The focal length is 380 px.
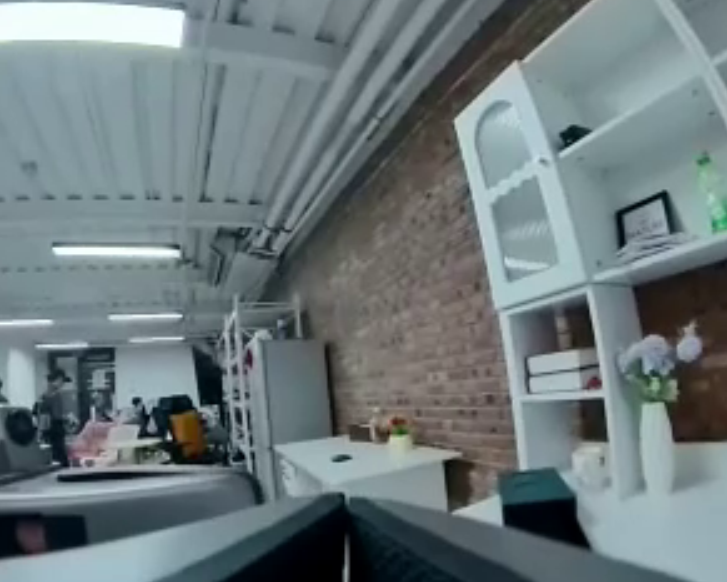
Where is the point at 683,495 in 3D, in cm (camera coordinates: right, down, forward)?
(70.2, 43.1, 61.9)

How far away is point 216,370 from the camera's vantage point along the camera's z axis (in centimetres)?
377.7

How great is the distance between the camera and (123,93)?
6.327 feet

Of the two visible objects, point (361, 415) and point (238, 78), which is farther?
point (361, 415)

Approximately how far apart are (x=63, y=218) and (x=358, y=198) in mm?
2550

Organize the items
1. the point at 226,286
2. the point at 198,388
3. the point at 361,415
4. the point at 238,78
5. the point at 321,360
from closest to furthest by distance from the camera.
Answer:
the point at 238,78
the point at 361,415
the point at 321,360
the point at 198,388
the point at 226,286

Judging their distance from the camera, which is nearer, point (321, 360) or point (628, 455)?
point (628, 455)

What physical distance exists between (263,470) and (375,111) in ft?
8.204

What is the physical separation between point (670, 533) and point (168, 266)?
173.47 inches

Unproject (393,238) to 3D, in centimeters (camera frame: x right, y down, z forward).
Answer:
(17.1, -30.3, 216.9)

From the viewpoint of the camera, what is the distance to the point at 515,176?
3.217 ft

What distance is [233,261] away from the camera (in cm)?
390.0

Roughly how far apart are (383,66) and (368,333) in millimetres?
1543

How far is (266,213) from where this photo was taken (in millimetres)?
3472

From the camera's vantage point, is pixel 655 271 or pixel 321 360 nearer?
pixel 655 271

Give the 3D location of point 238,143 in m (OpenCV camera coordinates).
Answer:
(-0.919, -1.108, 2.659)

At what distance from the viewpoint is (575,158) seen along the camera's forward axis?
0.873 metres

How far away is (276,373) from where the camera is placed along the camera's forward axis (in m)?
2.720

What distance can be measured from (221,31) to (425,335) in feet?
6.080

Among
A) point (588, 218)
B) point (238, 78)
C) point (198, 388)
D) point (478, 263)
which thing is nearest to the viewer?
point (588, 218)

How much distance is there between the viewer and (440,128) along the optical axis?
69.86 inches

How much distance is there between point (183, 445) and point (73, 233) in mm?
2303

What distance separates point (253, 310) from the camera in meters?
3.304
